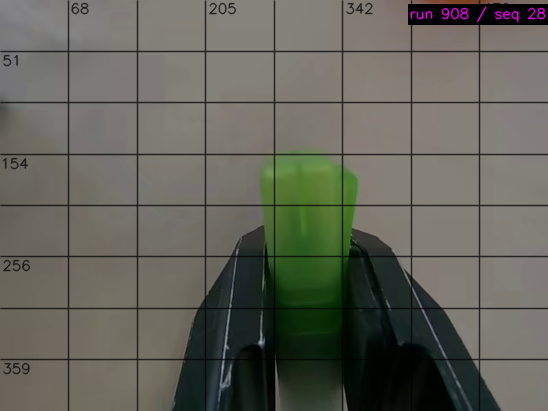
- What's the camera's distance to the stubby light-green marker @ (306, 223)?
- approximately 64 mm
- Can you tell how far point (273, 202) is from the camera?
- approximately 65 mm
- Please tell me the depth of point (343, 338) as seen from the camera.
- approximately 70 mm
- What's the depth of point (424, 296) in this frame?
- approximately 63 mm
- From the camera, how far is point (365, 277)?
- approximately 68 mm
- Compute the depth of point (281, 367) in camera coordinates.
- approximately 71 mm
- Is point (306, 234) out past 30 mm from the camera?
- yes
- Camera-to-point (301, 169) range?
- approximately 63 mm
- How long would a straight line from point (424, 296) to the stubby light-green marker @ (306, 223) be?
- approximately 26 mm
